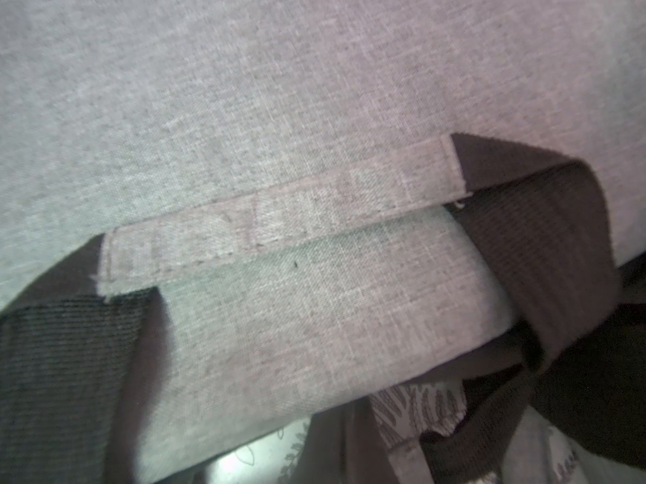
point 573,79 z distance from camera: 8.9 centimeters
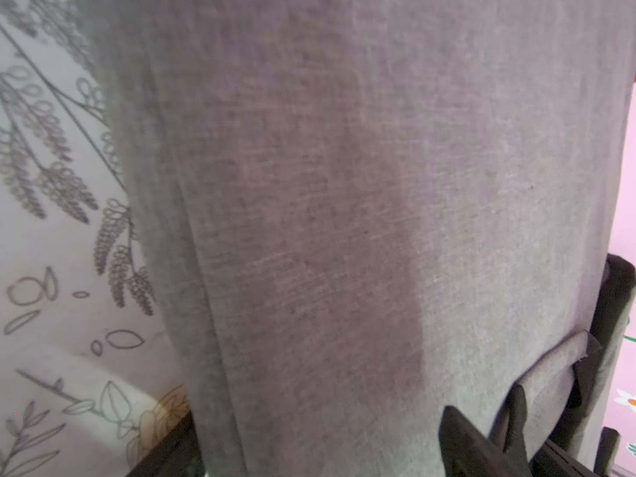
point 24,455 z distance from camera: 7.2 centimeters
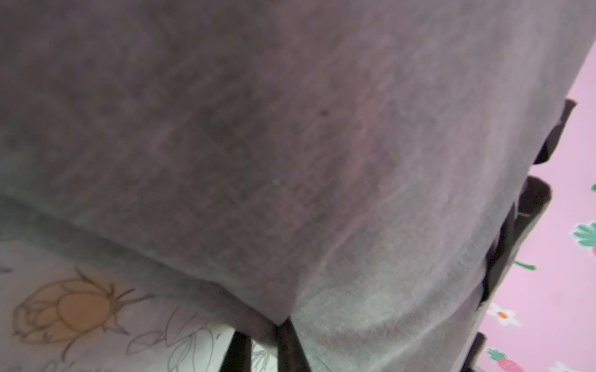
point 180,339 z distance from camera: 8.4 centimeters
